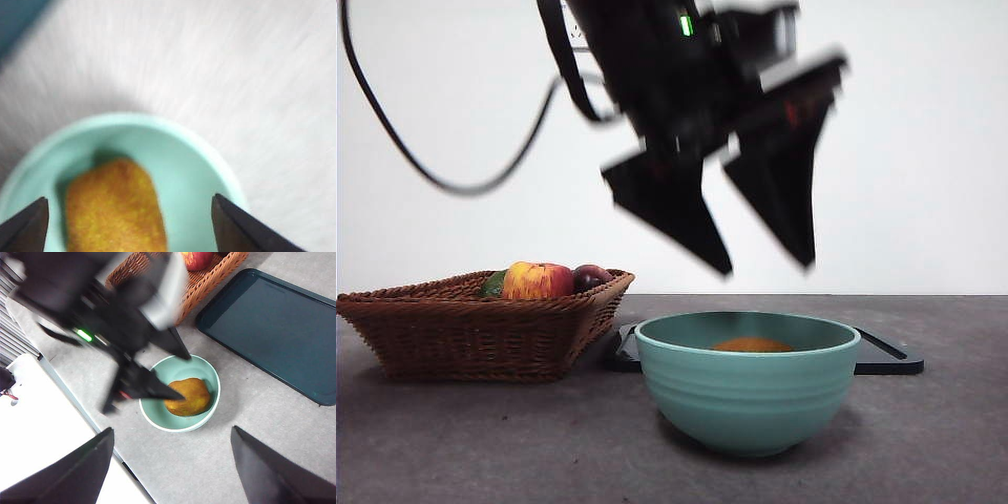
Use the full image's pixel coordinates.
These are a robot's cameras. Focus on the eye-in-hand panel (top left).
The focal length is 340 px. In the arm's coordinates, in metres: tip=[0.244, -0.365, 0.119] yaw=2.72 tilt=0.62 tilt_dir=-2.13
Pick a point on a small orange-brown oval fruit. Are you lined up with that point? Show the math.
Small orange-brown oval fruit: pixel (116, 228)
Spot straight below the gripper: (124, 207)
Error right in the picture ≈ -0.003 m
Error up in the picture ≈ -0.010 m
Picture right, in the arm's axes = (cos(yaw), sin(yaw)) = (cos(2.72), sin(2.72)) = (-0.912, 0.409)
Picture up, in the arm's axes = (-sin(yaw), cos(yaw)) = (-0.409, -0.912)
Move = error right * picture right + error up * picture up = -0.003 * (-0.912, 0.409) + (-0.010) * (-0.409, -0.912) = (0.007, 0.008) m
Goal = tip + move = (0.244, -0.365) + (0.007, 0.008) = (0.251, -0.357) m
Distance to move = sqrt(0.007^2 + 0.008^2) = 0.011 m
Lined up (within 0.02 m)? 0.011 < 0.02, so yes
